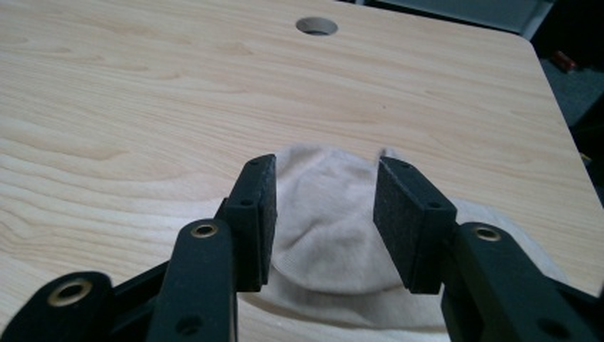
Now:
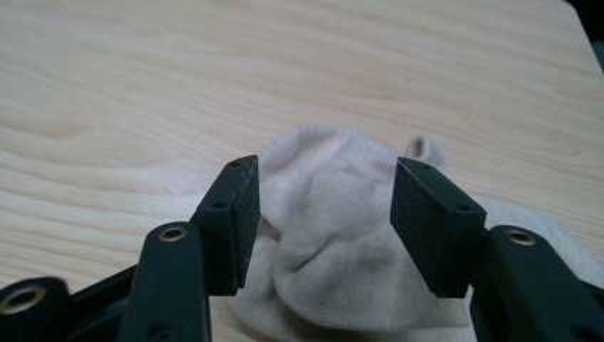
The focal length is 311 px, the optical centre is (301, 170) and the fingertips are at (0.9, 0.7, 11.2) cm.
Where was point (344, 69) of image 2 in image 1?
[330, 99]
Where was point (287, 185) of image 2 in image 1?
[281, 190]
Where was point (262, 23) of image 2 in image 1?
[263, 65]
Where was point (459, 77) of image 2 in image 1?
[428, 103]
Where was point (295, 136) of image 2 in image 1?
[287, 151]
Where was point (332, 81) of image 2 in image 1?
[320, 110]
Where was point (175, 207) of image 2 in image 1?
[195, 210]
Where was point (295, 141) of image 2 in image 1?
[288, 156]
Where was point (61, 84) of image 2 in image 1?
[103, 119]
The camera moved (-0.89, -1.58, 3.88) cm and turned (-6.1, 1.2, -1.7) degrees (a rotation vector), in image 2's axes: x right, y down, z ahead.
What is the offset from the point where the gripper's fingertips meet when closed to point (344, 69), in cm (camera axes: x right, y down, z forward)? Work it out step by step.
Same point in image 1: (330, 99)
Lens distortion: small
With the camera's turn undone = (330, 99) rotated by (6.1, -1.2, 1.7) degrees = (327, 64)
Shift in x = 327 - 344 = -17 px
Pixels from centre = 327 - 301 = 26 px
Depth = (focal length * move right - pixels from centre * move ahead) / shift = (311 * (-0.89) - 26 * 3.88) / (-17) = (-276.79 - 100.88) / (-17) = -377.67 / (-17) = 22.2 cm
Right of the camera = (x - centre x) * depth / focal length = (344 - 301) * 22.2 / 311 = 3.1 cm
Down from the camera = (y - centre y) * depth / focal length = (69 - 170) * 22.2 / 311 = -7.2 cm
From the fingertips = (right, down, depth) - fingertips = (3.1, -7.2, 22.2) - (0.9, 0.7, 11.2) = (2.2, -7.9, 11.0) cm
Would the fingertips close on that exact spot? no
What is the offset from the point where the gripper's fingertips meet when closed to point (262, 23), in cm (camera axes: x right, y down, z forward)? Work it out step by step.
Same point in image 1: (263, 65)
Lens distortion: small
With the camera's turn undone = (263, 65) rotated by (6.1, -1.2, 1.7) degrees = (258, 25)
Shift in x = 258 - 262 = -4 px, too small to triangulate
Depth: about 24.4 cm
Right of the camera = (x - centre x) * depth / focal length = (262 - 301) * 24.4 / 311 = -3.1 cm
Down from the camera = (y - centre y) * depth / focal length = (23 - 170) * 24.4 / 311 = -11.5 cm
From the fingertips = (right, down, depth) - fingertips = (-3.1, -11.5, 24.4) - (0.9, 0.7, 11.2) = (-4.0, -12.2, 13.2) cm
Would the fingertips close on that exact spot? no
